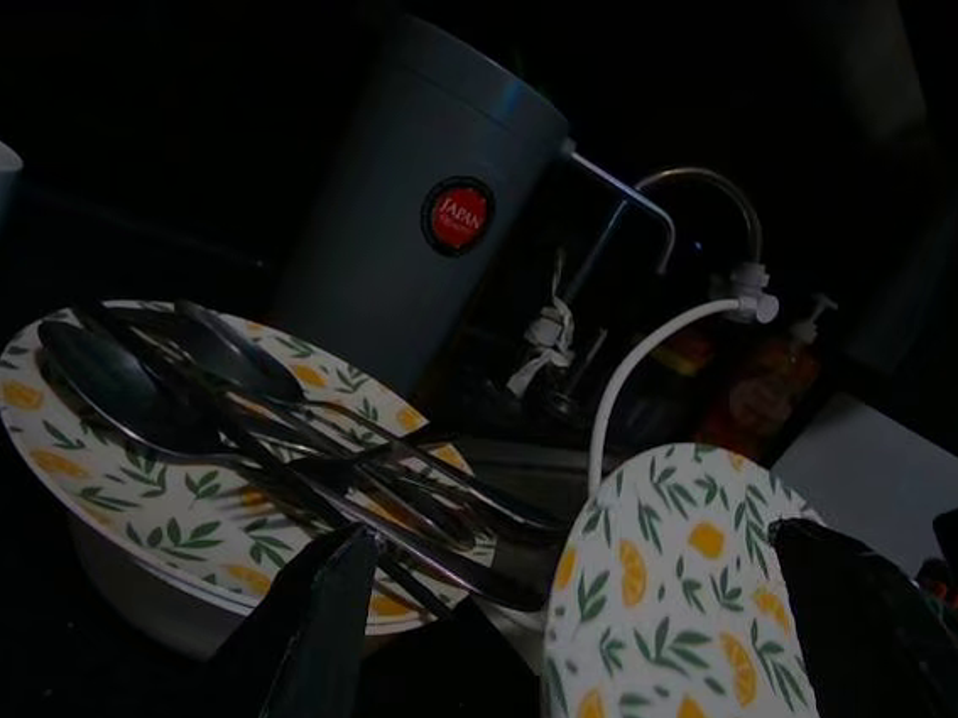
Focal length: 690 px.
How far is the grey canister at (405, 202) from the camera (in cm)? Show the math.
Physical span ≈ 10.4 cm
Opposite edges: (335, 163), (492, 251)
Apparent span = √((492 - 335)² + (251 - 163)²) = 180 px
Distance = focal length × physical span / apparent span = 690 × 10.4 / 180 = 39.9 cm
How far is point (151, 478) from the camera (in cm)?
21.1
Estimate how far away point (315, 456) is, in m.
0.259
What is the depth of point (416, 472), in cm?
29.1
